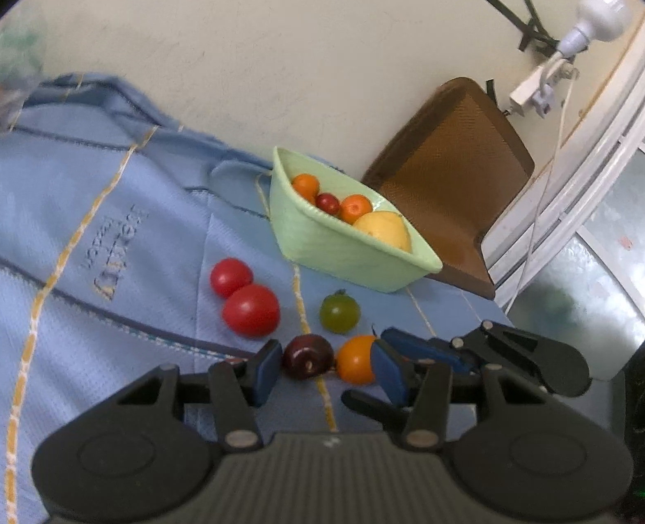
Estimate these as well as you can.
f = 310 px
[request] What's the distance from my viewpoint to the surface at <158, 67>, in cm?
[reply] It's 25 cm away.
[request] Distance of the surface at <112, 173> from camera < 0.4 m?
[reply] Yes.
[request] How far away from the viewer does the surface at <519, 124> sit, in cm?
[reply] About 43 cm from the camera.
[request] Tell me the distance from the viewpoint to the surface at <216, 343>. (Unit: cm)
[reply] It's about 15 cm away.
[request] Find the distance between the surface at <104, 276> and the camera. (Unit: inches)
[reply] About 5 in.
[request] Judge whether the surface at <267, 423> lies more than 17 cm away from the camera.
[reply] No.
